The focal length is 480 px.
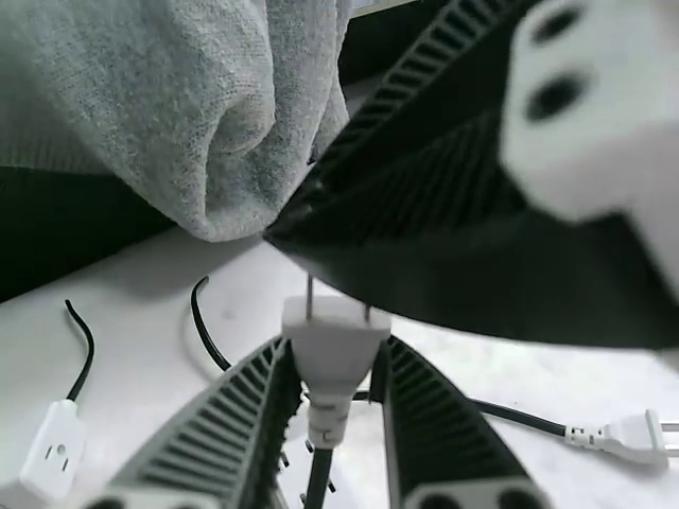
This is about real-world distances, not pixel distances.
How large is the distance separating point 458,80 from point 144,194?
29.9 cm

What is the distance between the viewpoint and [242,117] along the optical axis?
33.2 centimetres

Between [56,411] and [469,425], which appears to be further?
[56,411]

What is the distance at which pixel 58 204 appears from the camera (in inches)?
15.57

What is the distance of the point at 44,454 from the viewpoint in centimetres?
21.3

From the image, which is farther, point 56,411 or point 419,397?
point 56,411

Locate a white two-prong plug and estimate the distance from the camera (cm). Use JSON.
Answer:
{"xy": [336, 330], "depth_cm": 11.7}

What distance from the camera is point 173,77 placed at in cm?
30.6

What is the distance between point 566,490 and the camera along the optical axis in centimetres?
19.9

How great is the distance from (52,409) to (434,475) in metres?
0.22

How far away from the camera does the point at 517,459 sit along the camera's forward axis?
0.273ft

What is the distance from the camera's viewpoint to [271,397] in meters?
0.10

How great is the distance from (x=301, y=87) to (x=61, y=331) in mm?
259

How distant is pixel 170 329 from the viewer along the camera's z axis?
31.3cm

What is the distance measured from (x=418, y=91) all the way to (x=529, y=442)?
193 mm

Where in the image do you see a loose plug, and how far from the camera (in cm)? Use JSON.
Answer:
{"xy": [626, 435], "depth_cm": 20.5}

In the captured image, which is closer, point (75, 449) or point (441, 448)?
point (441, 448)

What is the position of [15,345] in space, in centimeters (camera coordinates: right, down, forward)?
(-21.1, 6.4, 32.2)

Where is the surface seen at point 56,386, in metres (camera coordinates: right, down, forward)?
(-0.162, 0.081, 0.285)
